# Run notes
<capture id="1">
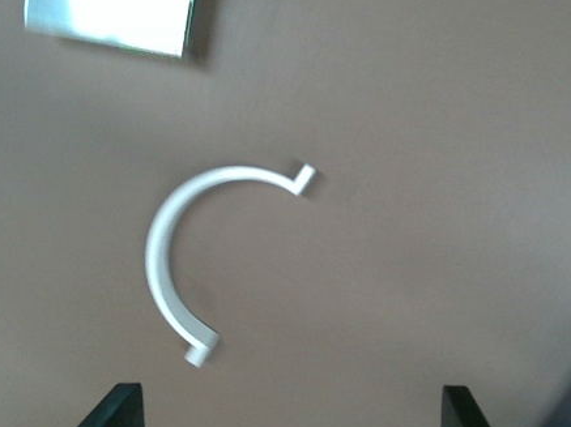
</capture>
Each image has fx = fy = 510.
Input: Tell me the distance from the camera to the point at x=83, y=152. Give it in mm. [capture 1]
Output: 459
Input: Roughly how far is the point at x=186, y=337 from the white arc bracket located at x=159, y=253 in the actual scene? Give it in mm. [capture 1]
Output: 76
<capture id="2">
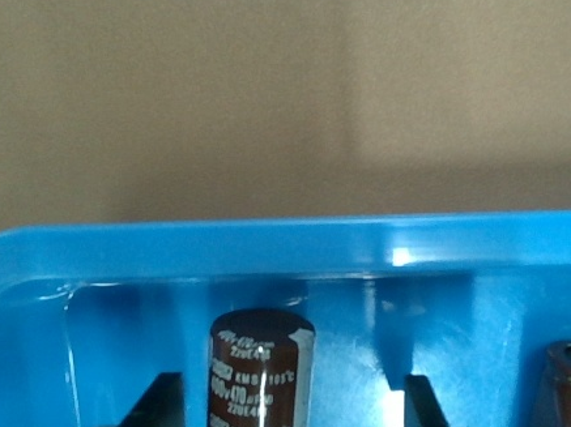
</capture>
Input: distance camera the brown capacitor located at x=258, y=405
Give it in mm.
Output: 131
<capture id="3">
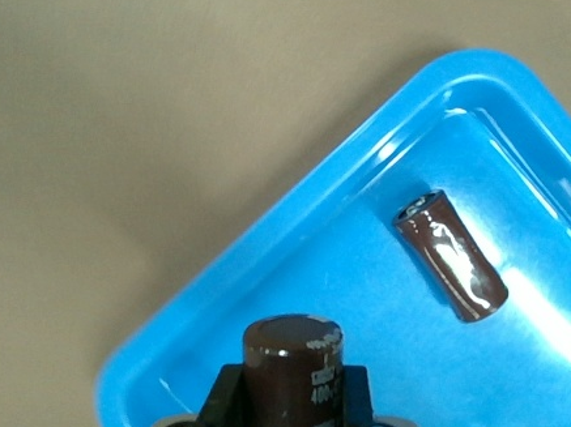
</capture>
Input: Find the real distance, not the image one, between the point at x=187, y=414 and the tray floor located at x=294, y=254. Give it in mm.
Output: 131
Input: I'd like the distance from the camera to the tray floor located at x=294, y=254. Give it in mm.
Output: 260
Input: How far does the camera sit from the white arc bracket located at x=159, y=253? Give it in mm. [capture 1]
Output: 441
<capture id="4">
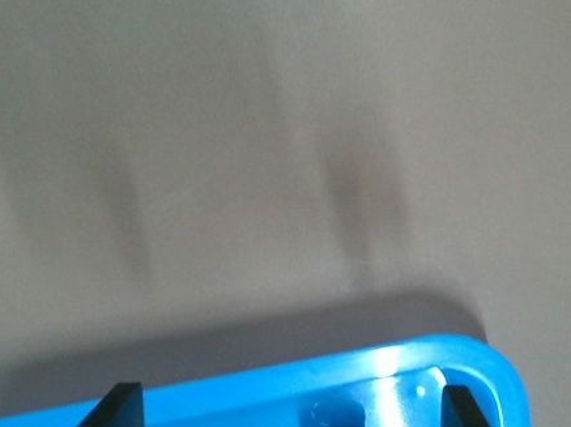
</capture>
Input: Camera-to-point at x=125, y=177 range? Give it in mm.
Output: 215
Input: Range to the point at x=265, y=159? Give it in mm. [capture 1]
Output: 436
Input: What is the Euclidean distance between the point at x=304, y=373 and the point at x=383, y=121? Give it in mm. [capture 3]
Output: 126
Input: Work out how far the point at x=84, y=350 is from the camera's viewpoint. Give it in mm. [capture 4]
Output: 224
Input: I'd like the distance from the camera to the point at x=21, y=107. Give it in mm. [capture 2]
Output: 155
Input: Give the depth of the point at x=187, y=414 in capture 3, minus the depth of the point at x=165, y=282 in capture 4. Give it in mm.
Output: -83
